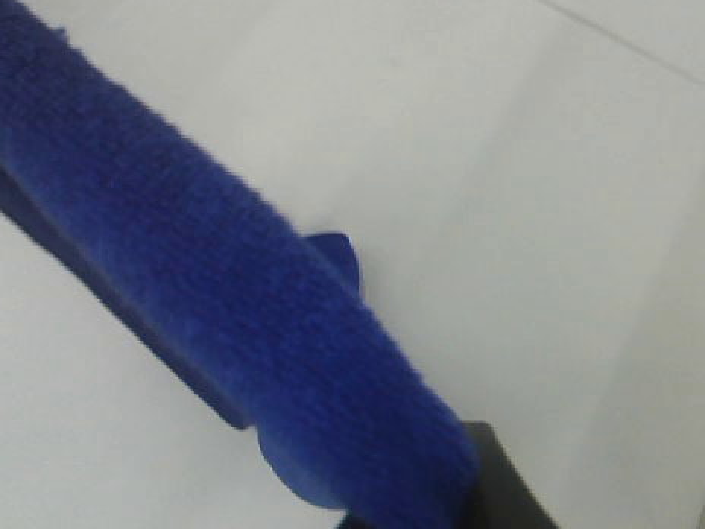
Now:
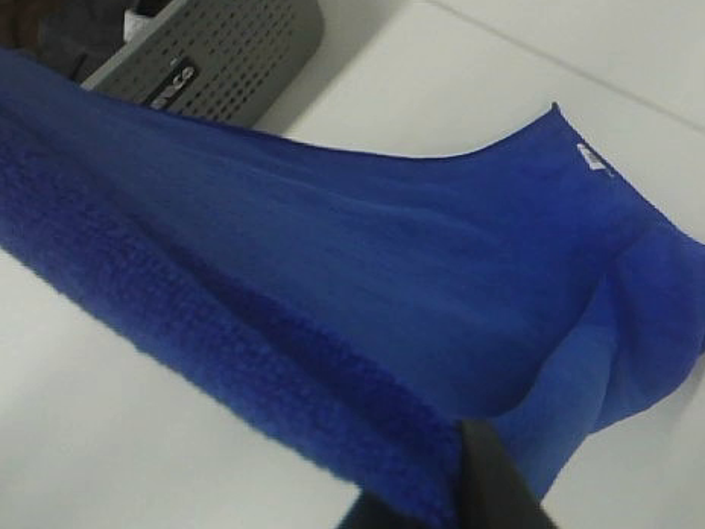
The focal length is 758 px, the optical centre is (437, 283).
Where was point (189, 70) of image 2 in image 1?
out of view
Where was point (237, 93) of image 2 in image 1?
out of view
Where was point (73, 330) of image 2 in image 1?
out of view
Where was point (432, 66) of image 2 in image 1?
out of view
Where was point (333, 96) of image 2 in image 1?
out of view
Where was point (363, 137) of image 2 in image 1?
out of view
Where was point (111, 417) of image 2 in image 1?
out of view
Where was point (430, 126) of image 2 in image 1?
out of view
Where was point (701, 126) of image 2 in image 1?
out of view
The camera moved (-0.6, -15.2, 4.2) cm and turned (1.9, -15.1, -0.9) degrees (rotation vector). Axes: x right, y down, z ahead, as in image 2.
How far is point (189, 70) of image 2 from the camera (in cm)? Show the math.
Same point in image 1: out of view, so can't triangulate
Depth by eye ~ 57.5 cm
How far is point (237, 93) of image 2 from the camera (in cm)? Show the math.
Same point in image 1: out of view, so can't triangulate
Depth by eye ~ 62.7 cm
